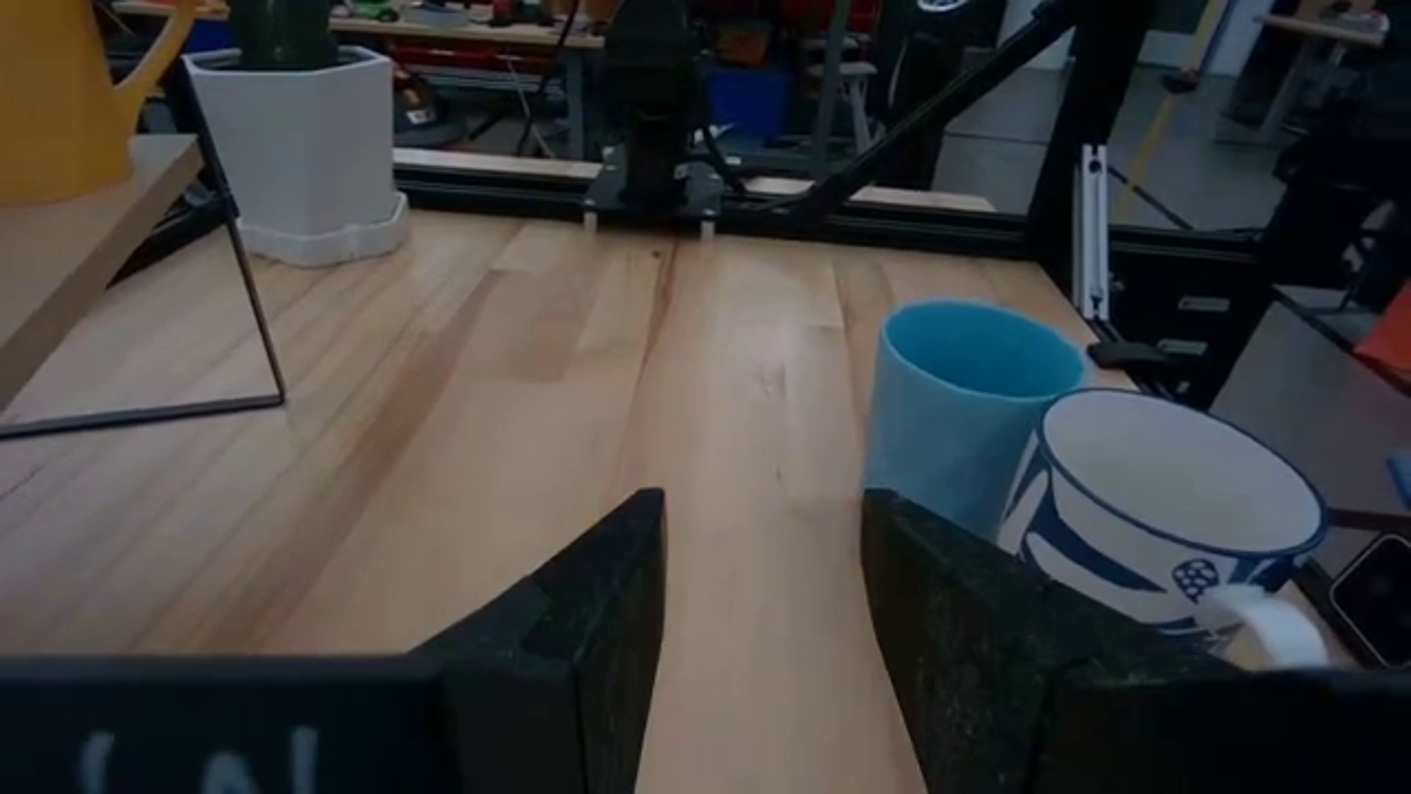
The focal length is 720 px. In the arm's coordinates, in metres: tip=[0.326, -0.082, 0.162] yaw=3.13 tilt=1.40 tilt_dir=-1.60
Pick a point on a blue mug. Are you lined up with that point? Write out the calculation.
Blue mug: pixel (977, 365)
Going straight down, the gripper lands: below the picture
Offset right in the picture: about 0.127 m
Offset up in the picture: about 0.228 m
Picture right, in the arm's axes = (cos(yaw), sin(yaw)) = (cos(3.13), sin(3.13)) = (-1.000, 0.012)
Picture up, in the arm's axes = (-sin(yaw), cos(yaw)) = (-0.012, -1.000)
Move = offset right * picture right + offset up * picture up = 0.127 * (-1.000, 0.012) + 0.228 * (-0.012, -1.000) = (-0.130, -0.226) m
Goal = tip + move = (0.326, -0.082) + (-0.130, -0.226) = (0.196, -0.308) m
Length of the move = sqrt((-0.130)^2 + (-0.226)^2) = 0.261 m
Lined up (within 0.02 m)? 0.261 >= 0.02, so no
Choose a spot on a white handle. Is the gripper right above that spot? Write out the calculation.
White handle: pixel (1237, 603)
Going straight down, the gripper lands: below the picture
Offset right in the picture: about 0.143 m
Offset up in the picture: about 0.059 m
Picture right, in the arm's axes = (cos(yaw), sin(yaw)) = (cos(3.13), sin(3.13)) = (-1.000, 0.012)
Picture up, in the arm's axes = (-sin(yaw), cos(yaw)) = (-0.012, -1.000)
Move = offset right * picture right + offset up * picture up = 0.143 * (-1.000, 0.012) + 0.059 * (-0.012, -1.000) = (-0.144, -0.057) m
Goal = tip + move = (0.326, -0.082) + (-0.144, -0.057) = (0.182, -0.139) m
Length of the move = sqrt((-0.144)^2 + (-0.057)^2) = 0.155 m
Lined up (within 0.02 m)? 0.155 >= 0.02, so no
